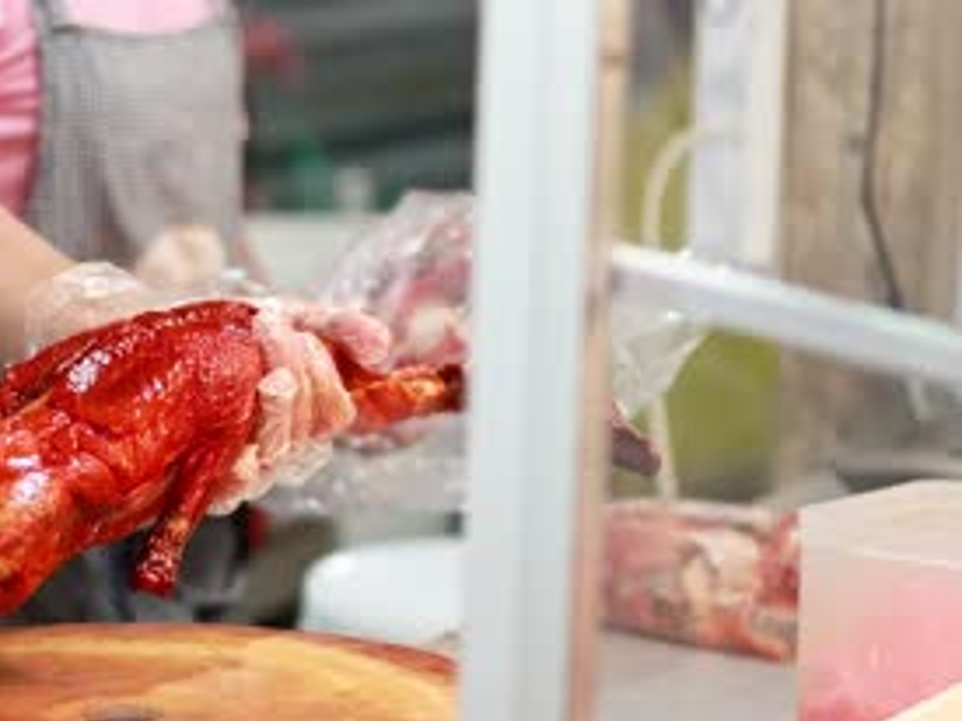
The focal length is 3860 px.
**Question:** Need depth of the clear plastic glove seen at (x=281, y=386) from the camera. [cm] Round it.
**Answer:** ~207 centimetres

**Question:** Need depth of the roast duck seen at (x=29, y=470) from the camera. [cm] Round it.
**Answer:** ~199 centimetres

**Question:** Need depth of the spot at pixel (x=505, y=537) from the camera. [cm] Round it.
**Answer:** ~157 centimetres

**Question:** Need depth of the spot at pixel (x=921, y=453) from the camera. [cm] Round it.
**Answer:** ~211 centimetres

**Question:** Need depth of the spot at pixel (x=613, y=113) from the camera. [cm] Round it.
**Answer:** ~155 centimetres

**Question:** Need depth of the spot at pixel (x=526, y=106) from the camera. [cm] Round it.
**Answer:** ~155 centimetres

